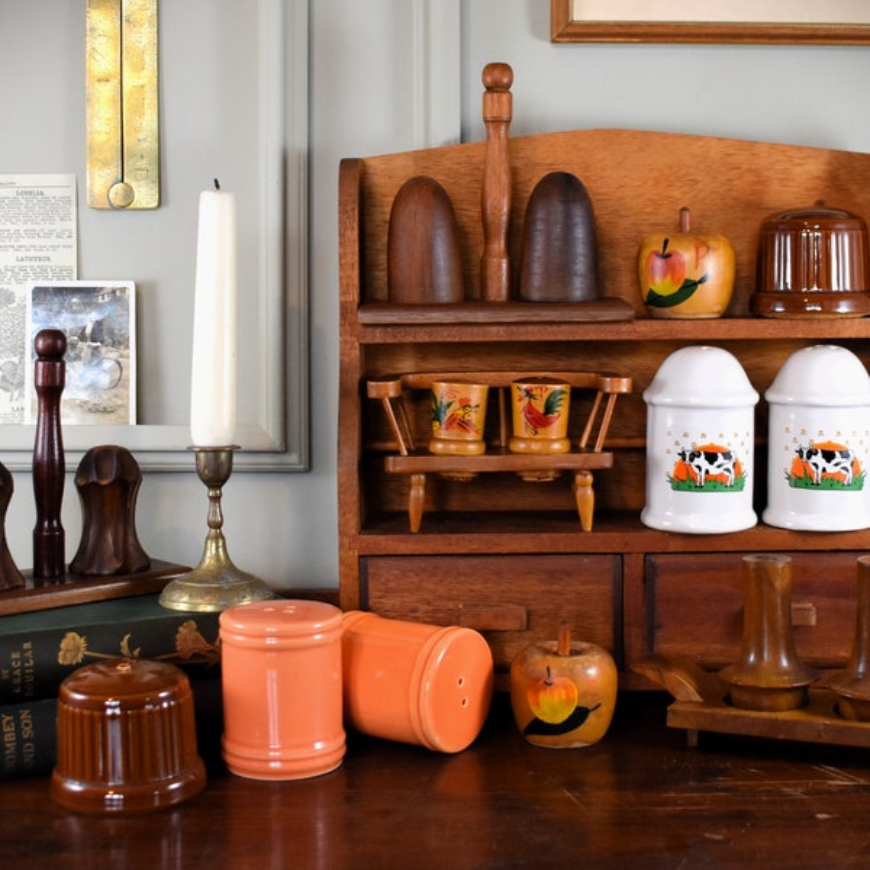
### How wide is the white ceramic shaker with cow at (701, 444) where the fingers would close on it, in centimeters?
5.5

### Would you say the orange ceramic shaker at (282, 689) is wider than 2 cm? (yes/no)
yes

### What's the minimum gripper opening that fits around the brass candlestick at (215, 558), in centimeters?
5.2

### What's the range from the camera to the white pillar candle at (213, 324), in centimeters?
101.3

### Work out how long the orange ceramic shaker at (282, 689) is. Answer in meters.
0.084

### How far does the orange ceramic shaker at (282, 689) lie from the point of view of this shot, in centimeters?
91.6

